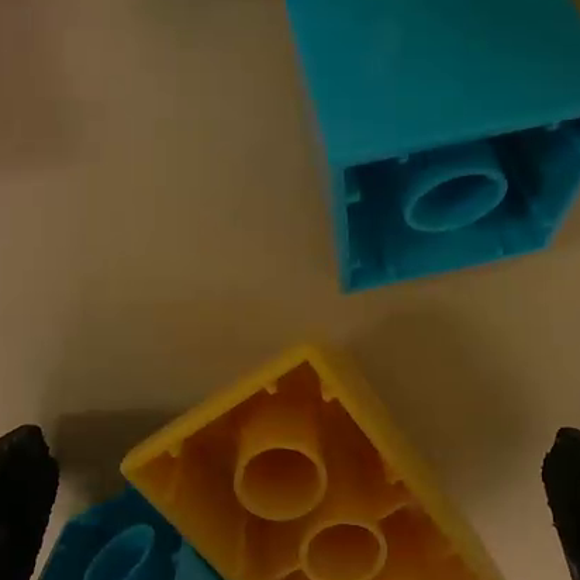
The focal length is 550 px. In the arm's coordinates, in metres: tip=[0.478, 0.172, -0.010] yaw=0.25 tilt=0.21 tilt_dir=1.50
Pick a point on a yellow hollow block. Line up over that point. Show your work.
Yellow hollow block: pixel (290, 480)
Going straight down, the gripper lands at: (297, 459)
Offset right in the picture: about -0.002 m
Offset up in the picture: about 0.005 m (measured parallel to the ground, though from here the point appears below the landing spot)
Picture right, in the arm's axes = (cos(yaw), sin(yaw)) = (cos(0.25), sin(0.25)) = (0.969, 0.247)
Picture up, in the arm's axes = (-sin(yaw), cos(yaw)) = (-0.247, 0.969)
Move = offset right * picture right + offset up * picture up = -0.002 * (0.969, 0.247) + 0.005 * (-0.247, 0.969) = (-0.003, 0.004) m
New position = tip + move = (0.478, 0.172) + (-0.003, 0.004) = (0.475, 0.176) m
Distance to move = sqrt((-0.003)^2 + 0.004^2) = 0.005 m
Lined up before the move (within 0.02 m)? 0.005 < 0.02, so yes
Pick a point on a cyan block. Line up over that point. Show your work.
Cyan block: pixel (469, 99)
Going straight down, the gripper lands at: (297, 459)
Offset right in the picture: about 0.016 m
Offset up in the picture: about 0.059 m
Picture right, in the arm's axes = (cos(yaw), sin(yaw)) = (cos(0.25), sin(0.25)) = (0.969, 0.247)
Picture up, in the arm's axes = (-sin(yaw), cos(yaw)) = (-0.247, 0.969)
Move = offset right * picture right + offset up * picture up = 0.016 * (0.969, 0.247) + 0.059 * (-0.247, 0.969) = (0.001, 0.061) m
New position = tip + move = (0.478, 0.172) + (0.001, 0.061) = (0.479, 0.233) m
Distance to move = sqrt(0.001^2 + 0.061^2) = 0.061 m
Lined up before the move (within 0.02 m)? 0.061 >= 0.02, so no
